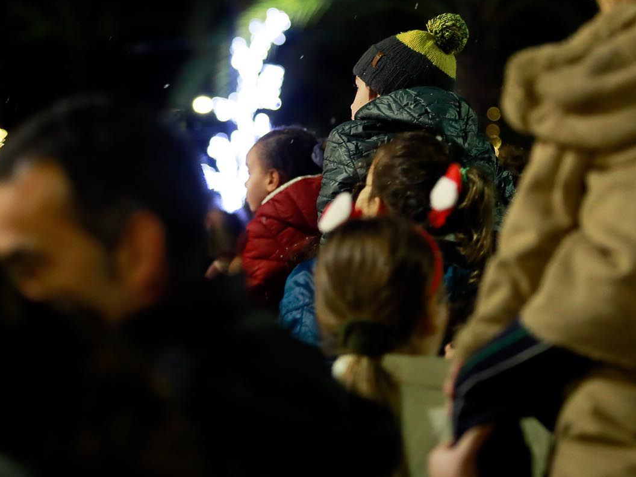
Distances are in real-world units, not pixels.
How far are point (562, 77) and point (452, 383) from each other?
1.94 ft

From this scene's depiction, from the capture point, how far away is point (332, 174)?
4649 millimetres

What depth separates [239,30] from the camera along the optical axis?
23.0m

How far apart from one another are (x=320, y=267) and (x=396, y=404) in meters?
0.40

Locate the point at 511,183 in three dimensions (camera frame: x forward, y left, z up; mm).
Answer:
(5263, -835, 238)

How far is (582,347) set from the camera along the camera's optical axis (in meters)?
2.01

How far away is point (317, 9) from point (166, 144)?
67.2ft

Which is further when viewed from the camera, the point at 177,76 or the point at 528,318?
the point at 177,76

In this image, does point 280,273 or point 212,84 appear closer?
point 280,273

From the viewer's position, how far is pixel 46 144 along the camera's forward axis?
183 centimetres

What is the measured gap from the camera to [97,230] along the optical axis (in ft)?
5.81

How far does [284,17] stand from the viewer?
23.1 feet

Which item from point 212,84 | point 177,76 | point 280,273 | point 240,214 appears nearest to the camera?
point 280,273

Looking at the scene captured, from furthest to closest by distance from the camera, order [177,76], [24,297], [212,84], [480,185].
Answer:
[177,76] > [212,84] > [480,185] > [24,297]

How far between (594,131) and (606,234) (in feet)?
0.58

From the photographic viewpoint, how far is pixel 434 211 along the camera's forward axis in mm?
3800

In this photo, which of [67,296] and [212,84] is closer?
[67,296]

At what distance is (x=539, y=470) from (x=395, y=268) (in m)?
0.53

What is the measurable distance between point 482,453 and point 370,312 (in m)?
0.49

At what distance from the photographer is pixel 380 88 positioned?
5.07 m

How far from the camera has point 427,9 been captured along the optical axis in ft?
75.5

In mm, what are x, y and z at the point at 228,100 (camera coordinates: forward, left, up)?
(7504, 547, 847)

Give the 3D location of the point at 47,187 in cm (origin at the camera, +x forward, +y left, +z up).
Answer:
(180, 40, 7)
